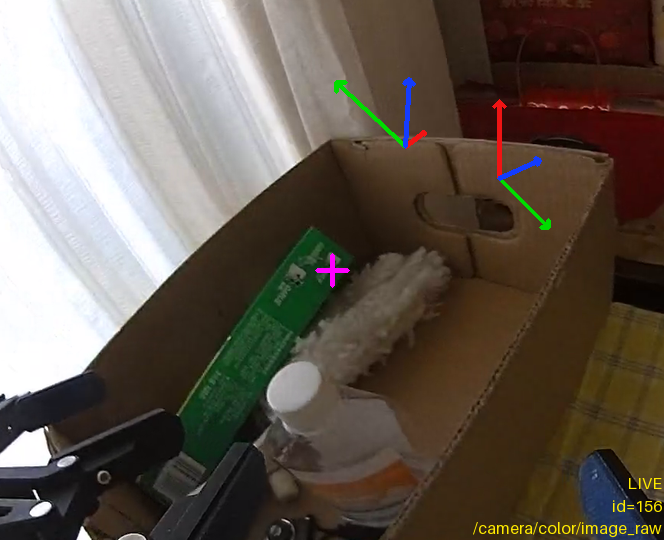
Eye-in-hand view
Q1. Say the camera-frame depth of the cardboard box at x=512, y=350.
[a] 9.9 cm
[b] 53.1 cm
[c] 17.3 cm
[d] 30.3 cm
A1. c

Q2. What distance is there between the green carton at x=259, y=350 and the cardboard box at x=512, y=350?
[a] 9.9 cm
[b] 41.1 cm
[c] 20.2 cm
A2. c

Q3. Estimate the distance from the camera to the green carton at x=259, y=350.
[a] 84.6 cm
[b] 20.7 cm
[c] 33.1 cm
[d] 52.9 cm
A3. c

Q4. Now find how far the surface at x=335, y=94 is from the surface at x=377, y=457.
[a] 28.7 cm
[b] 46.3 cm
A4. a

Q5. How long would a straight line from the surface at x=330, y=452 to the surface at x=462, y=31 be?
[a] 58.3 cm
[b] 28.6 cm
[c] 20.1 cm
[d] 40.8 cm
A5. a

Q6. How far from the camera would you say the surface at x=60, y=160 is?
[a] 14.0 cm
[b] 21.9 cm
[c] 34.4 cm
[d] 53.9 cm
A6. c

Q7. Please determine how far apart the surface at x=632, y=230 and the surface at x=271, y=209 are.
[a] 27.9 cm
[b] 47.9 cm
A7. b

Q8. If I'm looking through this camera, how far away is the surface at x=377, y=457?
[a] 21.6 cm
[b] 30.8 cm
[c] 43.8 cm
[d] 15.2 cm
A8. a

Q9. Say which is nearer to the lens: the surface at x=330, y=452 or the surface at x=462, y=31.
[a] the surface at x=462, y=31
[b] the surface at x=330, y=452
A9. b

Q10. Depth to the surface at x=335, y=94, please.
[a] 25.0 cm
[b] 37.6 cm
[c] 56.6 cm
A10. b

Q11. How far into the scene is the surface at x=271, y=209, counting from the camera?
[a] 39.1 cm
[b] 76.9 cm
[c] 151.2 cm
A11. a

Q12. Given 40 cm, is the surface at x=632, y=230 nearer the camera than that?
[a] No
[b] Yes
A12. a

